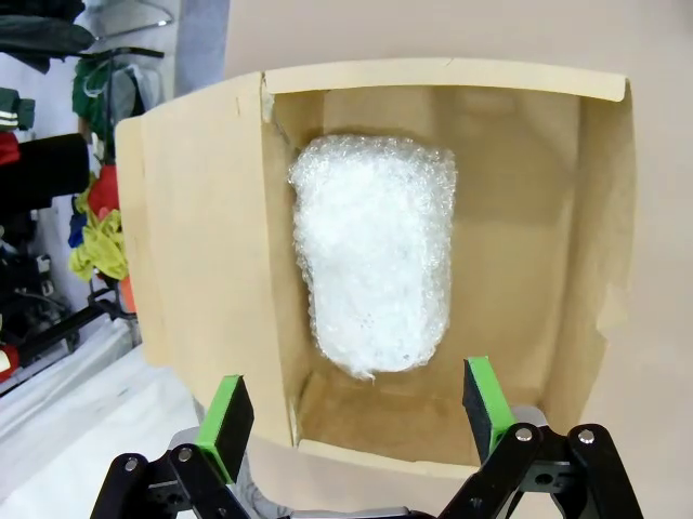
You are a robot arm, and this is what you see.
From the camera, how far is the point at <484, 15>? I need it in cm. Roughly 21.6 cm.
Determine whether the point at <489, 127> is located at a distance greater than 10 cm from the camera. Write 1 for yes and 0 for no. 1
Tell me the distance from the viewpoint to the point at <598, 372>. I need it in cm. Somewhere near 18.1 cm.
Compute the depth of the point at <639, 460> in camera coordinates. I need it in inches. Its depth is about 10.7 in.
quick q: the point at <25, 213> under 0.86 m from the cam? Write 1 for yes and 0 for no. 0
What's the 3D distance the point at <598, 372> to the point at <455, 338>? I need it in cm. 12.2 cm
